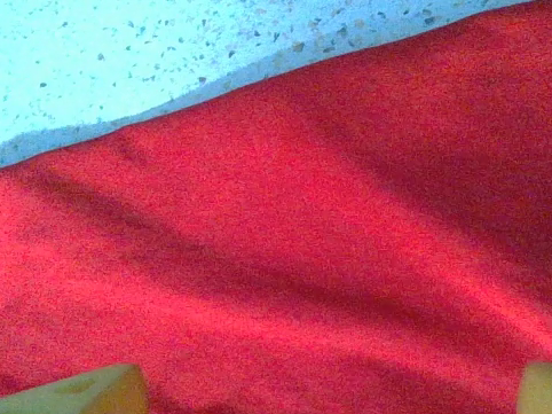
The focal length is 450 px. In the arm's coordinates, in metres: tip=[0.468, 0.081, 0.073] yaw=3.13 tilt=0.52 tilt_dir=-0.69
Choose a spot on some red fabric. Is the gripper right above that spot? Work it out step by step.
Red fabric: pixel (331, 255)
Spot straight below the gripper: (399, 307)
Gap right in the image ≈ -0.023 m
Gap up in the image ≈ 0.016 m
Image right, in the arm's axes = (cos(yaw), sin(yaw)) = (cos(3.13), sin(3.13)) = (-1.000, 0.012)
Image up, in the arm's axes = (-sin(yaw), cos(yaw)) = (-0.012, -1.000)
Move = gap right × image right + gap up × image up = -0.023 × (-1.000, 0.012) + 0.016 × (-0.012, -1.000) = (0.023, -0.016) m
Target = tip + move = (0.468, 0.081) + (0.023, -0.016) = (0.491, 0.065) m
Length of the move = √(0.023² + (-0.016)²) = 0.028 m
Lined up (within 0.02 m)? 0.028 ≥ 0.02, so no
